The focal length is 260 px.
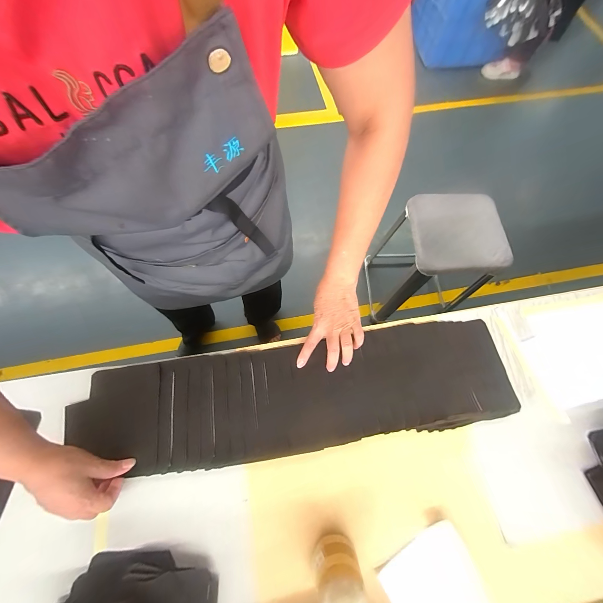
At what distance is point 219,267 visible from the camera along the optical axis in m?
0.511

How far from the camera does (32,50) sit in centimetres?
14.5

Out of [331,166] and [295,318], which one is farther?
[331,166]

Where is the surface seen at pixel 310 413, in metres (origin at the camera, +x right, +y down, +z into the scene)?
(0.016, 0.190, 0.441)

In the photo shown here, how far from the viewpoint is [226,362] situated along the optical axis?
461mm

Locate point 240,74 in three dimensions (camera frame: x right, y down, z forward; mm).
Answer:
(-41, -155, 177)

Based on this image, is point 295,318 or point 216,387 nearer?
point 216,387

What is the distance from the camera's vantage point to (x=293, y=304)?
1.243 m

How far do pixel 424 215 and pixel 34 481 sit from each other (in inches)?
40.64

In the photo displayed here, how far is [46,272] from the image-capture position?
1231mm

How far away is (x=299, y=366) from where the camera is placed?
46.0 centimetres

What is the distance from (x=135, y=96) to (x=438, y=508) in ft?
1.969

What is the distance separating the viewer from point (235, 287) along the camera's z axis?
0.646 meters

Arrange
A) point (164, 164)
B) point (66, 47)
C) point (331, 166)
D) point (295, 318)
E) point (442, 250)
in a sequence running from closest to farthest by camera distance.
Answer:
point (66, 47)
point (164, 164)
point (442, 250)
point (295, 318)
point (331, 166)

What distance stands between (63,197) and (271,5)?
189 mm

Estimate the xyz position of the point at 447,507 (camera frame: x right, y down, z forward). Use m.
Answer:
(0.231, 0.325, 0.409)

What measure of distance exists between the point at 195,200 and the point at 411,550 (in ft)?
1.766

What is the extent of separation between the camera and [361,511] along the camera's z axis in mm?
402

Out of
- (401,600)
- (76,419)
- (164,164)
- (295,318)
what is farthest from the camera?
(295,318)

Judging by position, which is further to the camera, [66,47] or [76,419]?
[76,419]

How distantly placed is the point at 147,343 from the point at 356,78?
1.303 m

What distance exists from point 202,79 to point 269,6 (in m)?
0.062

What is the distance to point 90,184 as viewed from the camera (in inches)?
7.34
